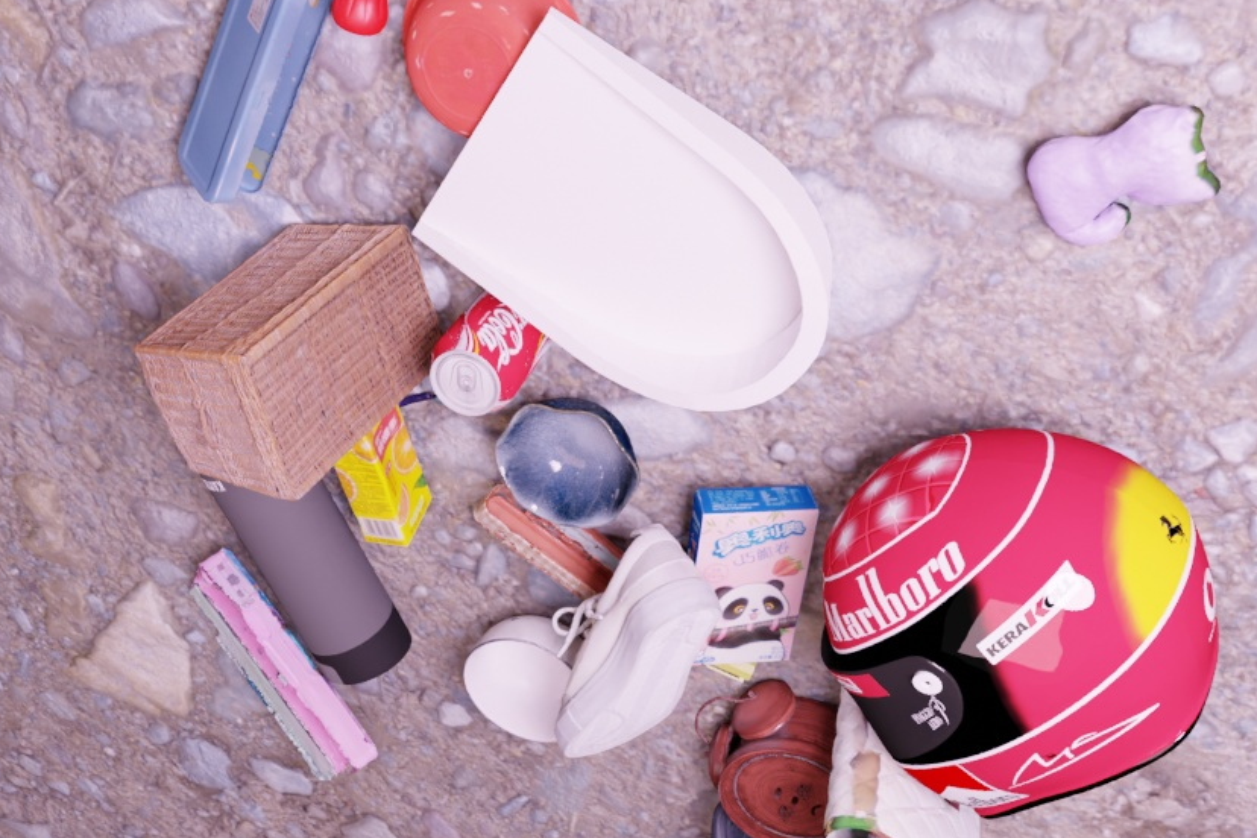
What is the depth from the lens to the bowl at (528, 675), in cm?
117.3
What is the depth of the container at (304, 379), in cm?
98.1
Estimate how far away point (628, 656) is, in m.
1.014
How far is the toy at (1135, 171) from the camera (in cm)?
80.3
